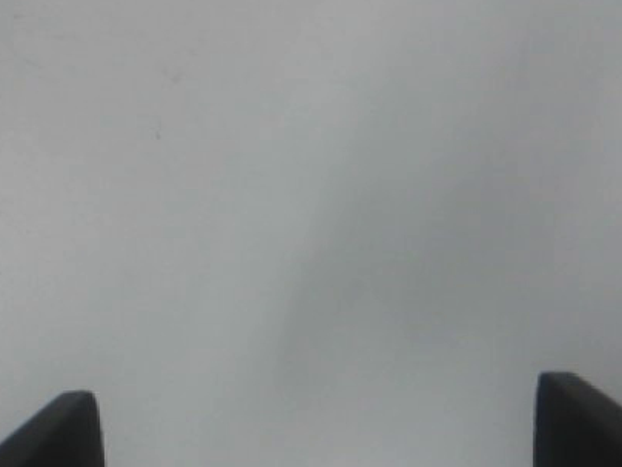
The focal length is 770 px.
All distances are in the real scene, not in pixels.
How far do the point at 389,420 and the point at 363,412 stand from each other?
0.011 m

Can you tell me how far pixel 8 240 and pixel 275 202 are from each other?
0.096 m

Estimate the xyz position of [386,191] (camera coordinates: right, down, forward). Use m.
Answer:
(0.028, -0.016, 0.290)

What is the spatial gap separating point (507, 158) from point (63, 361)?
0.181 metres

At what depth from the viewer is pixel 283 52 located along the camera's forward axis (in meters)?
0.285

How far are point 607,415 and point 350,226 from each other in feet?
0.625

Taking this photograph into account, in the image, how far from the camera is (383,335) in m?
0.290

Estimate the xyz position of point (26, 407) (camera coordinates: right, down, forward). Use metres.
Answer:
(-0.101, 0.062, 0.275)

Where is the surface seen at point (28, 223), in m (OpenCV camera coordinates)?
(-0.100, -0.004, 0.274)

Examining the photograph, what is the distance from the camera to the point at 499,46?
295mm

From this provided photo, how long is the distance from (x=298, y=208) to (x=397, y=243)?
0.040 metres

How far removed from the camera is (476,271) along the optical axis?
0.966ft

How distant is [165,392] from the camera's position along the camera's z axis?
0.281 m

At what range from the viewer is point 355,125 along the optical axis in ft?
0.947

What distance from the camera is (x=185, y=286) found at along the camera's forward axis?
11.06 inches

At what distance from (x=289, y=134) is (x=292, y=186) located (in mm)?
19

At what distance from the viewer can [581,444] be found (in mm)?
102

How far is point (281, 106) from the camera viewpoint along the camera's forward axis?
285mm
